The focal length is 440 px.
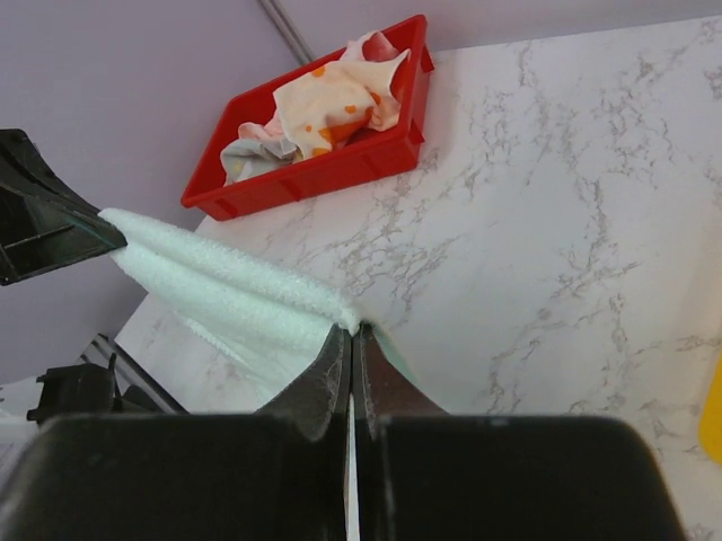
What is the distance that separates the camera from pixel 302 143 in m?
0.656

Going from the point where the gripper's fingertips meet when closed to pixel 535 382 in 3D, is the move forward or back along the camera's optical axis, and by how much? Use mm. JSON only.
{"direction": "forward", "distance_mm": 239}

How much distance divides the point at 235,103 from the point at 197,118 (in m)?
0.082

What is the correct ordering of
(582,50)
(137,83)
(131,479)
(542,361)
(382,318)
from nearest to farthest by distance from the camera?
(131,479), (542,361), (382,318), (582,50), (137,83)

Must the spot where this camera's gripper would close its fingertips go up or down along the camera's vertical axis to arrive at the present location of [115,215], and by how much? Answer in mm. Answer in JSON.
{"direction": "up", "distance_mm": 57}

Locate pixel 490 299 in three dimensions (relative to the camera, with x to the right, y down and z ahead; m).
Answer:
(0.135, 0.028, 0.454)

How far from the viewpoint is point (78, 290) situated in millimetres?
786

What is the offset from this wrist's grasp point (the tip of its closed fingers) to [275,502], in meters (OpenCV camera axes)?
(-0.005, -0.003, -0.115)

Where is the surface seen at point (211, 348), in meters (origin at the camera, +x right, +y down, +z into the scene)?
(-0.213, 0.111, 0.635)

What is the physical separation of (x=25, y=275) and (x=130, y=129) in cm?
58.5

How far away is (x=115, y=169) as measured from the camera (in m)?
0.785

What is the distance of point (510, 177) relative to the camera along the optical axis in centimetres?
52.8

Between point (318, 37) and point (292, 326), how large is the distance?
2.946 ft

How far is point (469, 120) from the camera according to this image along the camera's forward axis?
62.3 cm

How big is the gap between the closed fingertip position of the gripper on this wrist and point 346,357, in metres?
0.038

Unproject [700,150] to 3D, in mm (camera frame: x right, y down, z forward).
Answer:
(334, -119, 427)

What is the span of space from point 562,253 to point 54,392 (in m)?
0.575

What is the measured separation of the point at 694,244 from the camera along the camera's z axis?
1.257 ft

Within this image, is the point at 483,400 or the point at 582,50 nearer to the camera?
the point at 483,400

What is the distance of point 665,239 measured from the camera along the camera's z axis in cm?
39.8

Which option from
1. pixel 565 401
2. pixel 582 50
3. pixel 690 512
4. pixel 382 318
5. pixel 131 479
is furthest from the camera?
pixel 582 50

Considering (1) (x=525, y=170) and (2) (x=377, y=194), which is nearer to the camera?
(1) (x=525, y=170)

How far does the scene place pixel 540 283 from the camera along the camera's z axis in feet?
1.429

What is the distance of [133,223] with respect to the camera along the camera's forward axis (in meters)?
0.271

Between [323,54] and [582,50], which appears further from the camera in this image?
[323,54]

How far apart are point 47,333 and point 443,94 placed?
0.785m

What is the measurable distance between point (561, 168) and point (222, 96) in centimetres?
68.7
